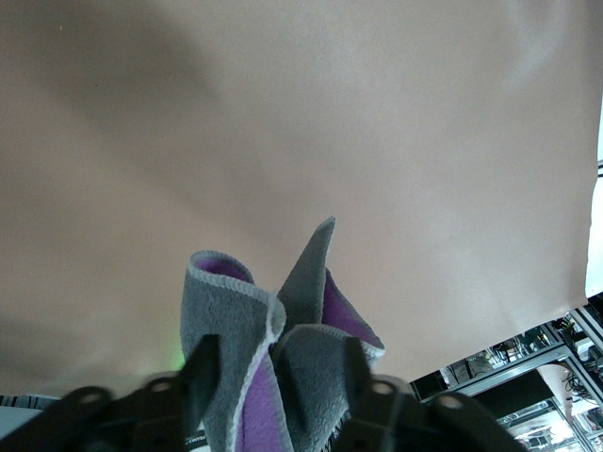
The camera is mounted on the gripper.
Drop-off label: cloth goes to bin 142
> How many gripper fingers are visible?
Two gripper fingers are visible.
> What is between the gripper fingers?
A grey and purple cloth is between the gripper fingers.
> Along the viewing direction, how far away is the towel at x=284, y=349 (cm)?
Roughly 21.4 centimeters.
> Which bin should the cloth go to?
Bin 142
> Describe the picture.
A black two-fingered gripper holds a bunched grey and purple cloth in front of a large plain beige surface, with metal framing and equipment at the lower right.
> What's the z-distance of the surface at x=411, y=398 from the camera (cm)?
Roughly 11.8 centimeters.
